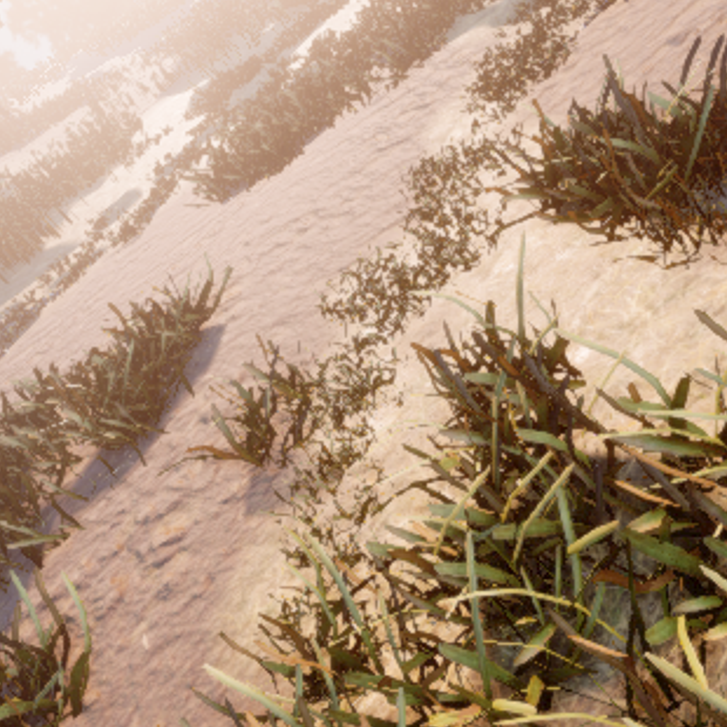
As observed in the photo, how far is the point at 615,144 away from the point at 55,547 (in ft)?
25.4

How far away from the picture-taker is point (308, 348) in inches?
385

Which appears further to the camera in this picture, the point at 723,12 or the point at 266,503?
the point at 723,12

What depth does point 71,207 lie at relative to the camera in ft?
91.7

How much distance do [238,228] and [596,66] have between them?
7481 mm

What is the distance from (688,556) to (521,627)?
135cm

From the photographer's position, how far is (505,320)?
7467 millimetres

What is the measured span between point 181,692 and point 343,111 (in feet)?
43.9

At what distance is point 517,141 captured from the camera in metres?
10.7

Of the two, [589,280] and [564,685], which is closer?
[564,685]

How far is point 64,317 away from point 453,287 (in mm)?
12776

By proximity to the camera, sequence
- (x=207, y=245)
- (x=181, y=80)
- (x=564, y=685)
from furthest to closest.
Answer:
(x=181, y=80), (x=207, y=245), (x=564, y=685)

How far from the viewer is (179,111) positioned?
29667 millimetres

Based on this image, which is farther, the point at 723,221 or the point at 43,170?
the point at 43,170

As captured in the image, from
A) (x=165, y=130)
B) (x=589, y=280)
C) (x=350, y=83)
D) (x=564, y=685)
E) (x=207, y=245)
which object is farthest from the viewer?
(x=165, y=130)

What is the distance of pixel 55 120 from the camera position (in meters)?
39.1

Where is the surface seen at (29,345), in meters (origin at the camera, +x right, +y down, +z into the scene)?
(-8.07, -0.51, 18.55)

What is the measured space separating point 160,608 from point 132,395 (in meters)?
4.14

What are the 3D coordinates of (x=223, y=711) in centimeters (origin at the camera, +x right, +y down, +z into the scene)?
(-96, 240, 547)

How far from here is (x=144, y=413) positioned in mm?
10556

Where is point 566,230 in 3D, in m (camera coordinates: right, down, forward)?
(2.17, -1.44, 7.83)

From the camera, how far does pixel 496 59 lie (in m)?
12.9

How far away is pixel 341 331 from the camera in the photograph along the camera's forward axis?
968cm
